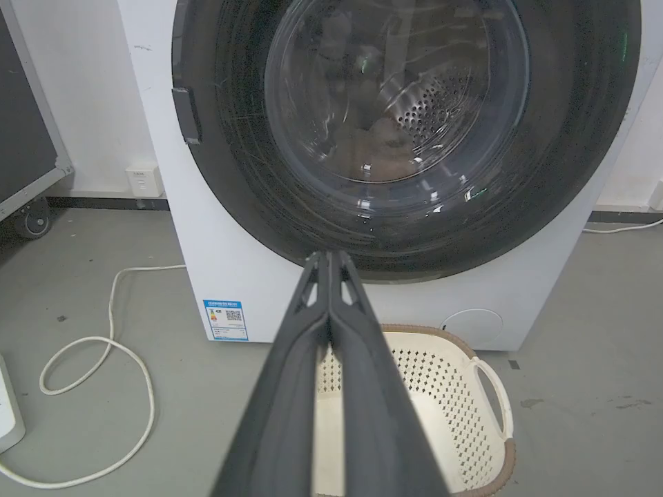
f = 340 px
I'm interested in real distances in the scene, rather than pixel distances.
Judging from the image, how far is the spot at (615,402) from the spot at (414,306)? A rough figure will do.
Answer: 42 centimetres
Judging from the image, how far is the spot at (467,83) from the spot at (437,163)? A rough figure will do.
Answer: 11 centimetres
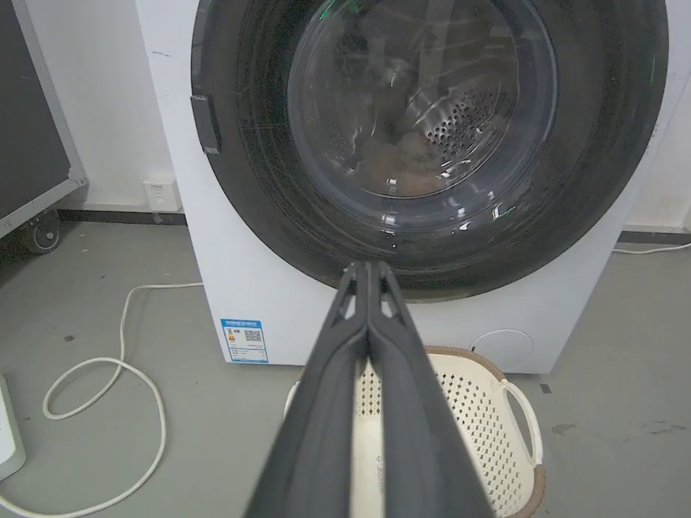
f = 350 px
Judging from the image, how far is the spot at (674,497) from the spot at (679,475)? A rough figure will do.
Answer: 4 centimetres
Judging from the image, how far is the spot at (568,70) from the spot at (19,270)? A rough figure will do.
Answer: 132 centimetres
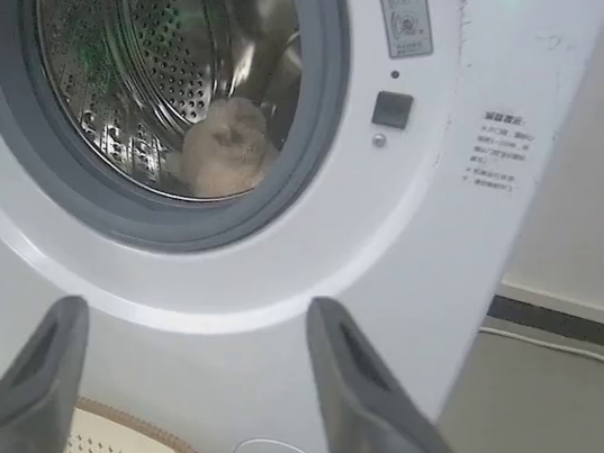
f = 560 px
Judging from the image, how far is the spot at (594,287) from the spot at (269,429)? A rough figure will do.
Answer: 65 centimetres
Judging from the image, how far is the spot at (144,229) from the spot at (326,201)? A rough figure will do.
Answer: 18 centimetres
